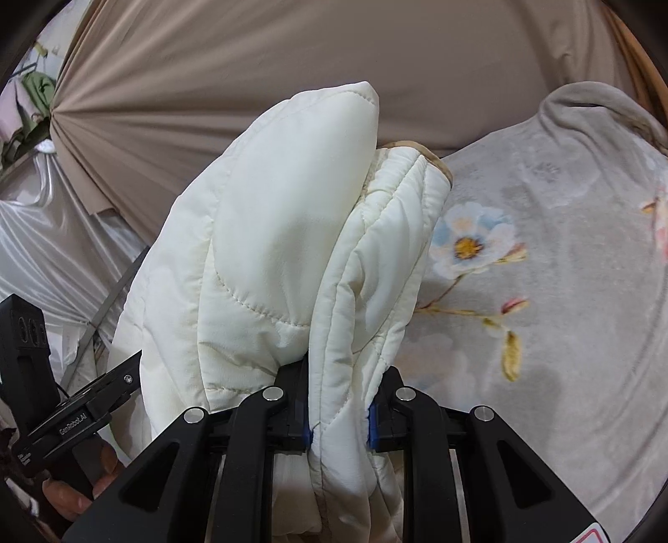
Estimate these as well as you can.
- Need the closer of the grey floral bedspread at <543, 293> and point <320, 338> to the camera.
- The grey floral bedspread at <543, 293> and point <320, 338> differ in depth, and the closer of them is point <320, 338>.
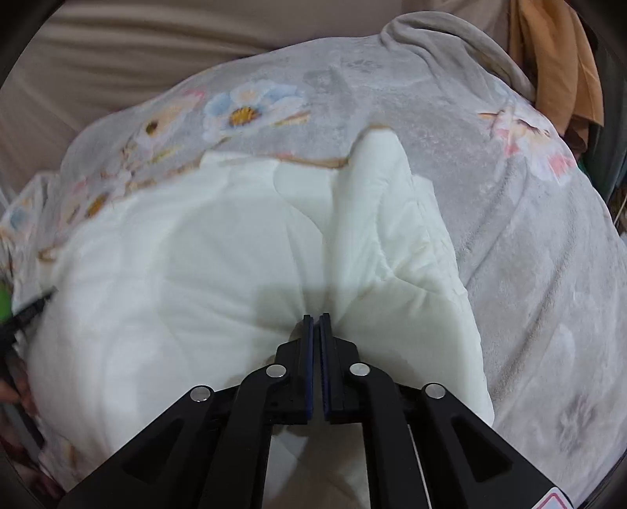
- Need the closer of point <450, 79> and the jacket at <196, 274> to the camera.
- Point <450, 79> and the jacket at <196, 274> differ in depth, and the closer of them is the jacket at <196, 274>.
